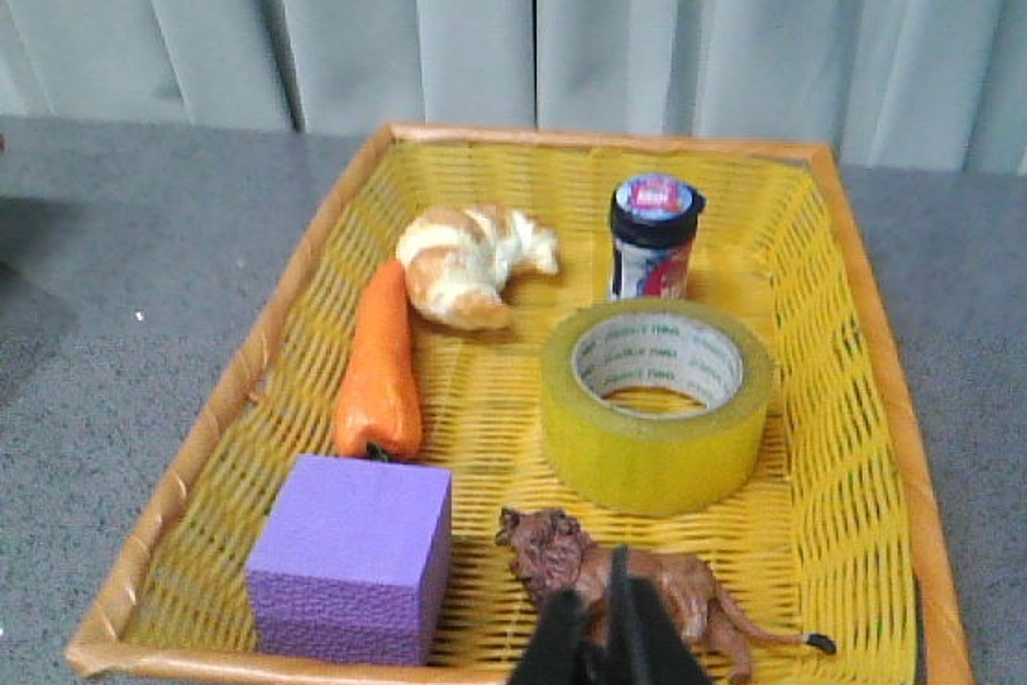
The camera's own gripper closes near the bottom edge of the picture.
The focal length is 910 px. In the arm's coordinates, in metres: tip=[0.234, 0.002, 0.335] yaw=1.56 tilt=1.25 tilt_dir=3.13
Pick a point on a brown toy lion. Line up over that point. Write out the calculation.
Brown toy lion: at (681, 587)
Spot straight below the gripper: below the picture
Gap right in the picture ≈ 0.031 m
Gap up in the picture ≈ 0.157 m
Picture right, in the arm's axes = (cos(yaw), sin(yaw)) = (cos(1.56), sin(1.56)) = (0.011, 1.000)
Picture up, in the arm's axes = (-sin(yaw), cos(yaw)) = (-1.000, 0.011)
Move = gap right · picture right + gap up · picture up = 0.031 · (0.011, 1.000) + 0.157 · (-1.000, 0.011) = (-0.157, 0.033) m
New position = tip + move = (0.234, 0.002) + (-0.157, 0.033) = (0.077, 0.035) m
Distance to move = √((-0.157)² + 0.033²) = 0.160 m
Lined up before moving (within 0.02 m)? 0.160 ≥ 0.02, so no
